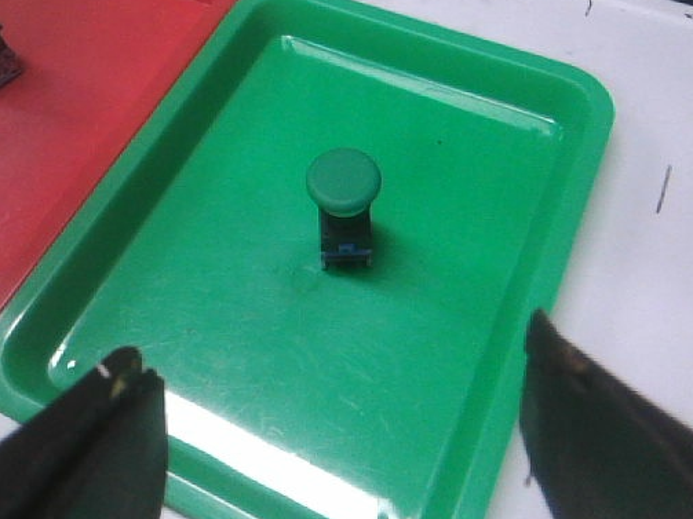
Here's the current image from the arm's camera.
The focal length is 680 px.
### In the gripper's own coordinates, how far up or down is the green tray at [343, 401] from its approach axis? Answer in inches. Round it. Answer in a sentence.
The TCP, moving up or down in the gripper frame to center on the green tray at [343, 401], needs to go 6 inches down.

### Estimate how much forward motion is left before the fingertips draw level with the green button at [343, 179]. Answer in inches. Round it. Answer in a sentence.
Along where the gripper points, the separation between its tips and the green button at [343, 179] is 9 inches.

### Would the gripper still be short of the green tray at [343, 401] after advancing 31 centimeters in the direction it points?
No.

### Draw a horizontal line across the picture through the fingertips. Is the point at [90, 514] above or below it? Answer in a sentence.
The point at [90, 514] appears below the fingertips in the picture.

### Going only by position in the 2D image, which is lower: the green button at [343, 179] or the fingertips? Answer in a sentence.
The fingertips are lower in the 2D image.

